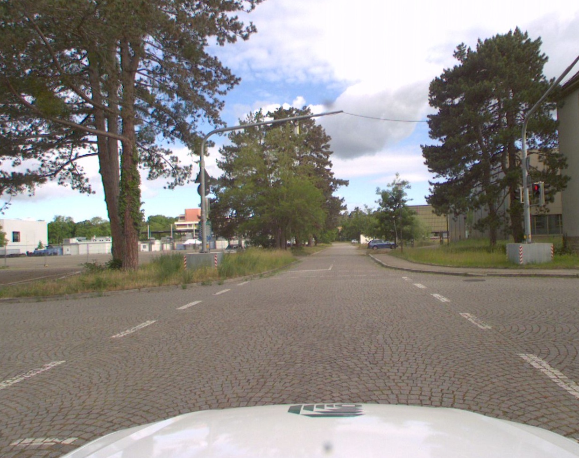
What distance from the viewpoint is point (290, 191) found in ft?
160

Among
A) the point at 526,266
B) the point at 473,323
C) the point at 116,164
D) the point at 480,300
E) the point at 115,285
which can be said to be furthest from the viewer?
the point at 116,164

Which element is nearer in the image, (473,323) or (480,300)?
(473,323)

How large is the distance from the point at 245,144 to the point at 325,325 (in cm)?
4654

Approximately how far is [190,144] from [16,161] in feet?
31.1

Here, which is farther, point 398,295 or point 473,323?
point 398,295

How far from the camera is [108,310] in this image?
11227 millimetres

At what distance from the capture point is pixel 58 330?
8.98 m

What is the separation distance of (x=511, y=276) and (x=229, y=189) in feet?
123

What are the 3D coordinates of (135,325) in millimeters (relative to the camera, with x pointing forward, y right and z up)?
(9097, -2989, -1857)

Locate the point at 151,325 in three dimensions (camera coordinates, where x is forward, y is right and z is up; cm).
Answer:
(894, -262, -184)

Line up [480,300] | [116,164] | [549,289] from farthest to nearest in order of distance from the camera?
[116,164] > [549,289] > [480,300]

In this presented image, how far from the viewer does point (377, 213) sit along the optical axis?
46.4 meters

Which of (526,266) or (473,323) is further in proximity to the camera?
(526,266)

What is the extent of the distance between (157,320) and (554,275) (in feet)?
45.6

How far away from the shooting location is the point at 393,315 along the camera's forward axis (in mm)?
8537

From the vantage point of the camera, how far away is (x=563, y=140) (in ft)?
111

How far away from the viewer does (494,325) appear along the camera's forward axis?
714 cm

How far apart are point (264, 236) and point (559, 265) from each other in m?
39.7

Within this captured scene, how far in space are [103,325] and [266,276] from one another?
11.7 m

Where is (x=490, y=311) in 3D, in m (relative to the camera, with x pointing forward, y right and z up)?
(8.51, 3.91, -1.58)

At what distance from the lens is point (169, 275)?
1772 cm

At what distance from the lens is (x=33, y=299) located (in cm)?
1444
